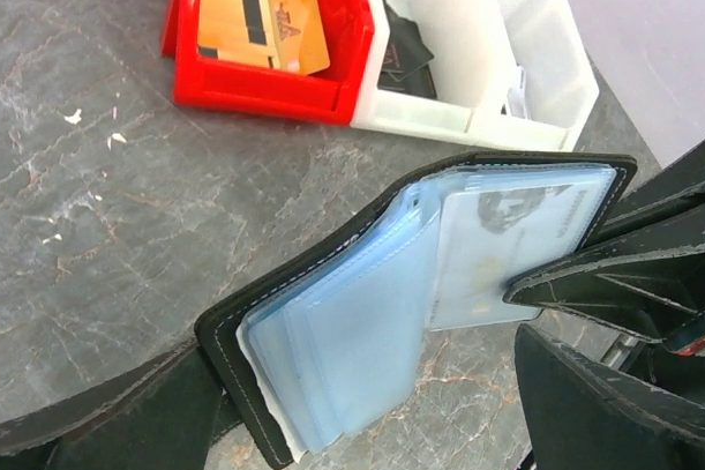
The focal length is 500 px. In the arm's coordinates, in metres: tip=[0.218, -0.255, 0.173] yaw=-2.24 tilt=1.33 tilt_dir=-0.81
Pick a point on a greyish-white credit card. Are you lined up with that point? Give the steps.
Greyish-white credit card: pixel (502, 235)
Going straight down, the gripper lands at: (235, 413)
Gap right in the image: about 0.048 m
Gap up in the image: about 0.042 m
Image right, in the arm's axes = (cos(yaw), sin(yaw)) = (cos(-2.24), sin(-2.24)) = (-0.620, -0.784)
Image up, in the arm's axes = (-sin(yaw), cos(yaw)) = (0.784, -0.620)
Move = gap right * image right + gap up * image up = 0.048 * (-0.620, -0.784) + 0.042 * (0.784, -0.620) = (0.003, -0.064) m
New position = tip + move = (0.218, -0.255) + (0.003, -0.064) = (0.221, -0.319) m
Distance to move = sqrt(0.003^2 + (-0.064)^2) = 0.064 m
Lined up (within 0.02 m)? 0.064 >= 0.02, so no
